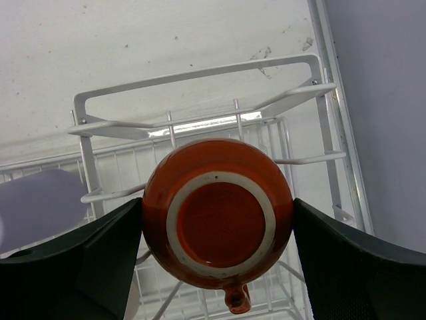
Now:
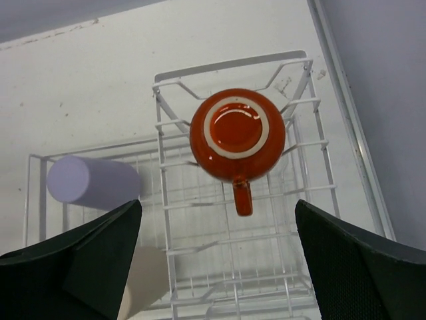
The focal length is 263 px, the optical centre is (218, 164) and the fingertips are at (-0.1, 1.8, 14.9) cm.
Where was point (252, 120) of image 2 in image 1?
[247, 209]
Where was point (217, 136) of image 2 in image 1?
[193, 245]
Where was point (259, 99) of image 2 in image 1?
[254, 169]
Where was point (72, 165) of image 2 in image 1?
out of view
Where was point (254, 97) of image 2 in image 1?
[245, 165]
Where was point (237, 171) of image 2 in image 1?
[230, 285]
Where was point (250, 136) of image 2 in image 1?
[247, 237]
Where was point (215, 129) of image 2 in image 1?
[188, 232]
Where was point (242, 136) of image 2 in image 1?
[234, 239]
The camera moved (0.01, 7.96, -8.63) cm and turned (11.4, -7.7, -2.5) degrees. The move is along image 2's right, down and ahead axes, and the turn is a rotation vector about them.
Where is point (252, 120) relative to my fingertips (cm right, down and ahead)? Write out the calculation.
Same point in image 1: (247, 209)
Lens distortion: small
With the camera's turn undone = (247, 209) rotated by (-11.4, 7.7, 2.5) degrees = (283, 270)
Disparity in y = 270 − 120 = 150 px
Pixels from centre = 270 − 164 = 106 px
Depth = (focal length × move down − pixels from centre × move ahead) / disparity = (263 × 7.96 − 106 × (-8.63)) / 150 = (2093.48 − (-914.78)) / 150 = 3008.26 / 150 = 20.1 cm
Right of the camera = (x − centre x) × depth / focal length = (252 − 218) × 20.1 / 263 = 2.6 cm
Down from the camera = (y − centre y) × depth / focal length = (120 − 164) × 20.1 / 263 = -3.4 cm
From the fingertips = (right, down, depth) − fingertips = (2.6, -3.4, 20.1) − (-0.1, 1.8, 14.9) = (2.7, -5.2, 5.2) cm
Between the fingers? no
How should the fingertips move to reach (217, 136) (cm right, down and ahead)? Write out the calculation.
Same point in image 1: (193, 245)
Lens distortion: small
With the camera's turn undone = (193, 245) rotated by (-11.4, 7.7, 2.5) degrees = (223, 306)
Disparity in y = 306 − 136 = 170 px
Pixels from centre = 306 − 164 = 142 px
Depth = (focal length × move down − pixels from centre × move ahead) / disparity = (263 × 7.96 − 142 × (-8.63)) / 170 = (2093.48 − (-1225.46)) / 170 = 3318.94 / 170 = 19.5 cm
Right of the camera = (x − centre x) × depth / focal length = (217 − 218) × 19.5 / 263 = -0.1 cm
Down from the camera = (y − centre y) × depth / focal length = (136 − 164) × 19.5 / 263 = -2.1 cm
From the fingertips = (right, down, depth) − fingertips = (-0.1, -2.1, 19.5) − (-0.1, 1.8, 14.9) = (0.0, -3.9, 4.6) cm
Between the fingers? no
